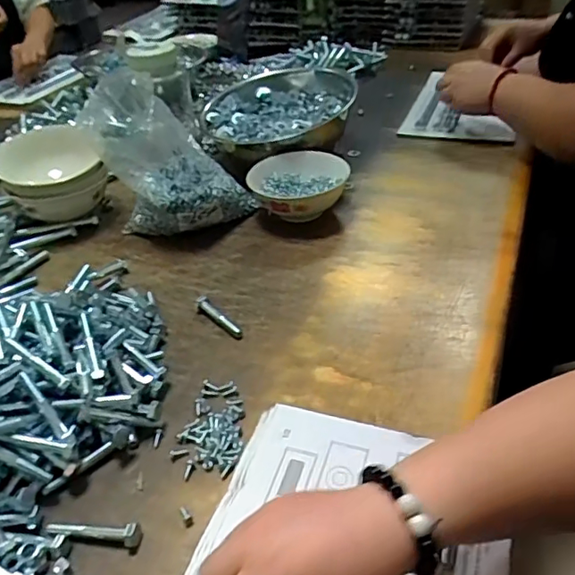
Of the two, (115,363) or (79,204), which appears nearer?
(115,363)

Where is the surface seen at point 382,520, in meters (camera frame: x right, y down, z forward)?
(0.047, 0.115, 0.274)

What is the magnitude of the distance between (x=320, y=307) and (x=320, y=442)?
0.190m

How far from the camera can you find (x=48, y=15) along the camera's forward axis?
151.1cm

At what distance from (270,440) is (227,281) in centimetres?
24.9

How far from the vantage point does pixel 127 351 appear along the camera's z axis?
0.532 meters

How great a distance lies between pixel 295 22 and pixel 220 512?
55.57 inches

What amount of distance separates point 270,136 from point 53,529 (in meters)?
0.569

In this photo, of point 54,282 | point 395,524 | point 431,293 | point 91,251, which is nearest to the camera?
point 395,524

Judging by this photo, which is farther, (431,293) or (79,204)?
(79,204)

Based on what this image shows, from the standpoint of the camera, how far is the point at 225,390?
1.682ft

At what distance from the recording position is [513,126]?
86.2 cm

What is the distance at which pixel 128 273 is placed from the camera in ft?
2.240

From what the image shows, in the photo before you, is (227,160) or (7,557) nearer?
(7,557)

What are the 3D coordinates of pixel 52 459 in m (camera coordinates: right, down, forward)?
(-0.187, 0.136, 0.441)

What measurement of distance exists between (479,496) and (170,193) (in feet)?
1.759

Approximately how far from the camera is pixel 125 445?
1.554 ft

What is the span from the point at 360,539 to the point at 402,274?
0.402 metres

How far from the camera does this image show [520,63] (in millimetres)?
1040

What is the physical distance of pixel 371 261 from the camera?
0.659m

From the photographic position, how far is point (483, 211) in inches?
28.63

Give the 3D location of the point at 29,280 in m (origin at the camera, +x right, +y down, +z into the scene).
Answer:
(-0.315, -0.008, 0.678)

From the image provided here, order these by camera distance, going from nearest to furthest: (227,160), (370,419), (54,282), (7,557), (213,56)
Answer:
(7,557) < (370,419) < (54,282) < (227,160) < (213,56)
